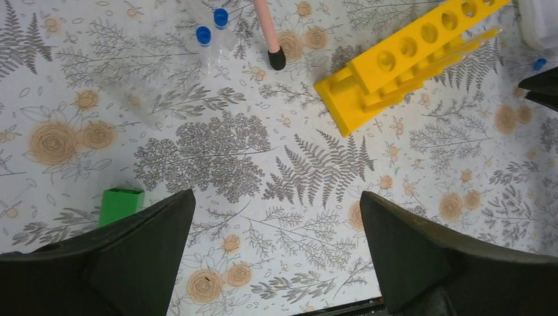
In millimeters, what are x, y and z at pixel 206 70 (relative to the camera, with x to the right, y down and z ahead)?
(-85, -105, 325)

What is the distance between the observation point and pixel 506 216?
0.439 meters

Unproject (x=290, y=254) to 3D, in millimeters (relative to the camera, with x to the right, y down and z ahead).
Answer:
(13, 115, 349)

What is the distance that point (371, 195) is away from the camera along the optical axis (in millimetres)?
135

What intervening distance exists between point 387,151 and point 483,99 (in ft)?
0.626

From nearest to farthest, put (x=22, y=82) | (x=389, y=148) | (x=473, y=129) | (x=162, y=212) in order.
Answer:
1. (x=162, y=212)
2. (x=22, y=82)
3. (x=389, y=148)
4. (x=473, y=129)

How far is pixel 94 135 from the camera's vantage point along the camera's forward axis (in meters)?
0.296

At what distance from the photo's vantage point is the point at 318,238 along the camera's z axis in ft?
1.178

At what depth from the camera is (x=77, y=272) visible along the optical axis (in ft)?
0.208

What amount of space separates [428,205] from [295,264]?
20.9 centimetres

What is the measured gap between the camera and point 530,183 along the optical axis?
0.453m

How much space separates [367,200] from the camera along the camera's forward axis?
0.454ft

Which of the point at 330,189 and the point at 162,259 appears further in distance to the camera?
the point at 330,189

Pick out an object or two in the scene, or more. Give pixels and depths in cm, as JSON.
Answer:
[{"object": "pink stand", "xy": [268, 39], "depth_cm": 30.5}, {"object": "green block", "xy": [120, 206], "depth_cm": 27.2}]

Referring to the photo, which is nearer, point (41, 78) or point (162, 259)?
point (162, 259)

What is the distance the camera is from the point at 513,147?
0.445m

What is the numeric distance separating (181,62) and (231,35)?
2.57 inches

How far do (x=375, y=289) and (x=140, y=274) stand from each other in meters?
0.362
